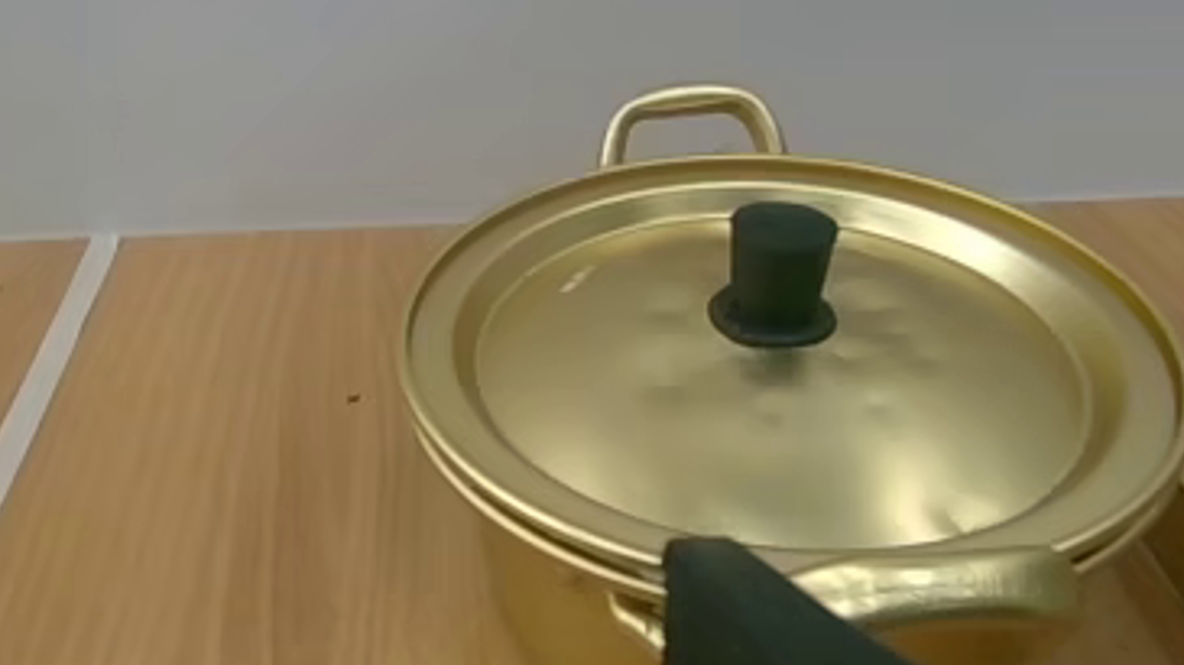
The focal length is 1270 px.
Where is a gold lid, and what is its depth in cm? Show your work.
Location: (987, 390)
Opposite edges: (463, 237), (1137, 526)
Span in the image = sqrt((1137 - 463)^2 + (526 - 237)^2) = 733 px
Physical span ≈ 16.7 cm
Depth = focal length * physical span / span in the image = 1270 * 16.7 / 733 = 28.9 cm
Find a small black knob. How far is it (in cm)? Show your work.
Location: (770, 309)
Opposite edges: (772, 346), (777, 203)
Span in the image = sqrt((777 - 772)^2 + (346 - 203)^2) = 143 px
Physical span ≈ 3.1 cm
Depth = focal length * physical span / span in the image = 1270 * 3.1 / 143 = 27.5 cm
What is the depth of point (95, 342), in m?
0.438
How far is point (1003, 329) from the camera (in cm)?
28.6
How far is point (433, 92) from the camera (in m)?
0.469
